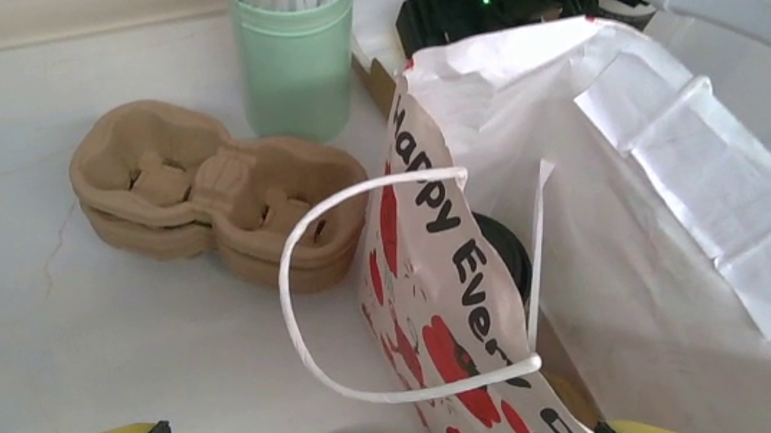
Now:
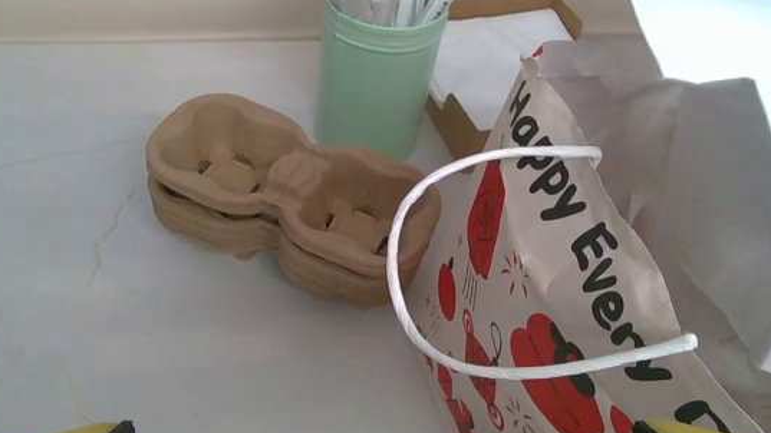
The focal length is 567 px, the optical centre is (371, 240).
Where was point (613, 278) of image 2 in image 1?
[483, 294]
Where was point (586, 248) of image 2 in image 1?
[464, 261]
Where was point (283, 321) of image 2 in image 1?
[237, 314]
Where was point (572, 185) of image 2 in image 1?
[448, 201]
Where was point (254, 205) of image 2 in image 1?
[186, 215]
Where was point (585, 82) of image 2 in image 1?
[464, 80]
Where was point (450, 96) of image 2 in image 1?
[374, 61]
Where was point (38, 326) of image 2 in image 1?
[2, 355]
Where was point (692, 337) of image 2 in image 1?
[536, 359]
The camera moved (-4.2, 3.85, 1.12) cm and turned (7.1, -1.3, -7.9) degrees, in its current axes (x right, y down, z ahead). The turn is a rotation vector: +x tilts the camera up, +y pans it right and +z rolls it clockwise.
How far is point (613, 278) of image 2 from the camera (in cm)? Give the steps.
Match in image 1: (483, 294)
Lens distortion: small
Corrected for the turn = (483, 294) rotated by (-7.1, 1.3, 7.9) degrees = (485, 383)
Shift in x = 485 - 613 = -128 px
Pixels from centre = 485 - 371 = 114 px
Depth = (focal length * move right - pixels from centre * move ahead) / shift = (567 * (-4.2) - 114 * 1.12) / (-128) = (-2381.4 - 127.68) / (-128) = -2509.08 / (-128) = 19.6 cm
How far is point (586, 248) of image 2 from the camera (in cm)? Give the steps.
Match in image 1: (464, 261)
Lens distortion: small
Corrected for the turn = (464, 261) rotated by (-7.1, 1.3, 7.9) degrees = (470, 346)
Shift in x = 470 - 586 = -116 px
Pixels from centre = 470 - 371 = 99 px
Depth = (focal length * move right - pixels from centre * move ahead) / shift = (567 * (-4.2) - 99 * 1.12) / (-116) = (-2381.4 - 110.88) / (-116) = -2492.28 / (-116) = 21.5 cm
